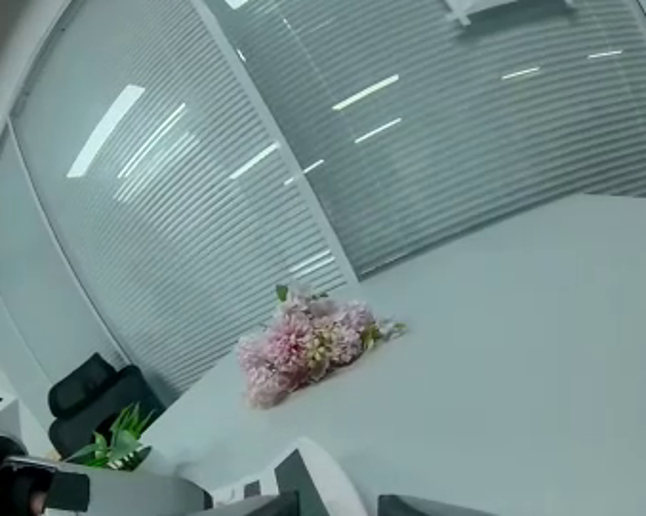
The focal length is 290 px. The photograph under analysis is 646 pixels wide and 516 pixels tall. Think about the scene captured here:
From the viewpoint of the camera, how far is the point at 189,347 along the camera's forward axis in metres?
1.054

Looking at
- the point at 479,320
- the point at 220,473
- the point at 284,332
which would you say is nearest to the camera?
the point at 220,473

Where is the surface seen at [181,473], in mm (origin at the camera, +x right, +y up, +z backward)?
(-163, -224, -239)

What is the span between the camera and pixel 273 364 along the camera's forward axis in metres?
0.297

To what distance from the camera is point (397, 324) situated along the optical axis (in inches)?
12.76

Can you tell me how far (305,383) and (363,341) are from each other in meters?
0.084

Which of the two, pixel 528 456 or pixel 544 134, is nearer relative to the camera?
pixel 528 456

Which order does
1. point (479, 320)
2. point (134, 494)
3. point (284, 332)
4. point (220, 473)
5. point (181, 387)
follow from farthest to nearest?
point (181, 387) → point (284, 332) → point (479, 320) → point (220, 473) → point (134, 494)

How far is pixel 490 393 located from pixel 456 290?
23.2 centimetres

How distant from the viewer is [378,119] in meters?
0.754

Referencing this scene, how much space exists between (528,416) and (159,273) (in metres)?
1.161

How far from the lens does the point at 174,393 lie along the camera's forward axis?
114.2 centimetres

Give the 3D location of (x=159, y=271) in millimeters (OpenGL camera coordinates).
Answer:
(-609, -22, -1022)

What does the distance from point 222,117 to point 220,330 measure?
27.47 inches

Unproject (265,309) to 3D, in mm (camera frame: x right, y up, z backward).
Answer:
(-189, -163, -933)

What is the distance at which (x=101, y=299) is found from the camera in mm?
1146

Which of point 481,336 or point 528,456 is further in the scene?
point 481,336

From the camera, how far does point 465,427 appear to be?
13.8 cm

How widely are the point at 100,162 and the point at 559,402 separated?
1.412 m

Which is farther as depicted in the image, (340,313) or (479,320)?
(340,313)

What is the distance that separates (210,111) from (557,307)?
978 millimetres

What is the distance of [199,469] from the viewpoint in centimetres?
23.3

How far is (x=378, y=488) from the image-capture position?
4.83 inches
